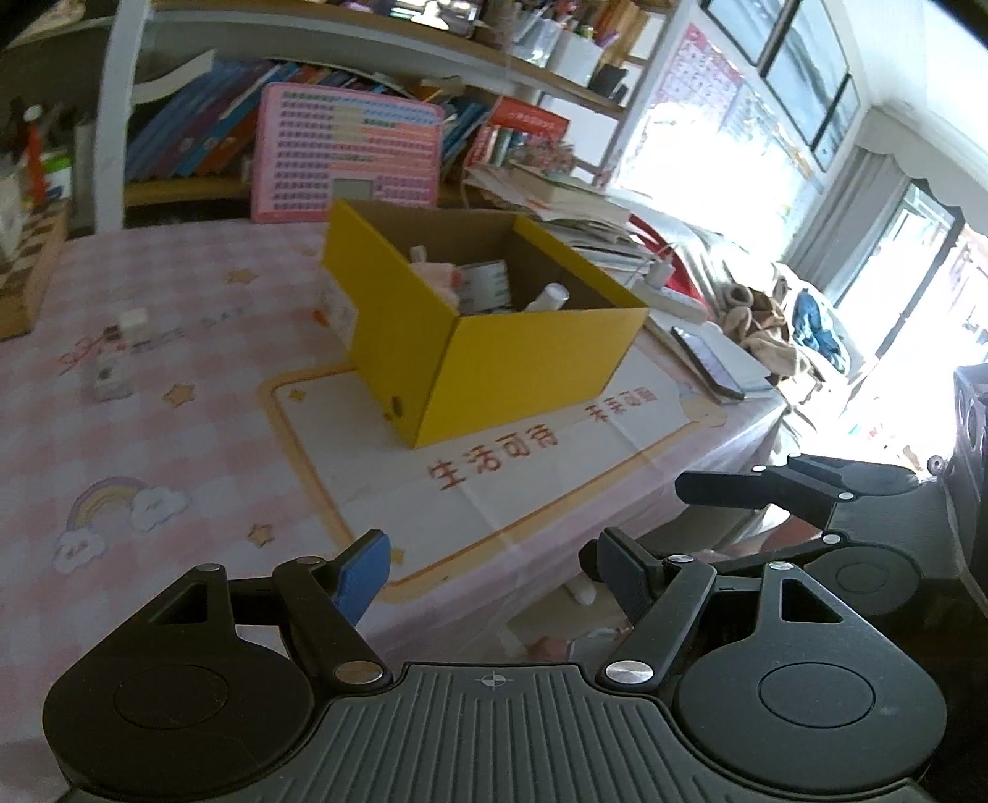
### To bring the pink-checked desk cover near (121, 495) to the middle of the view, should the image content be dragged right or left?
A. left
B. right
B

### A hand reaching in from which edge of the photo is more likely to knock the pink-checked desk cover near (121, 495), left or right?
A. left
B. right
A

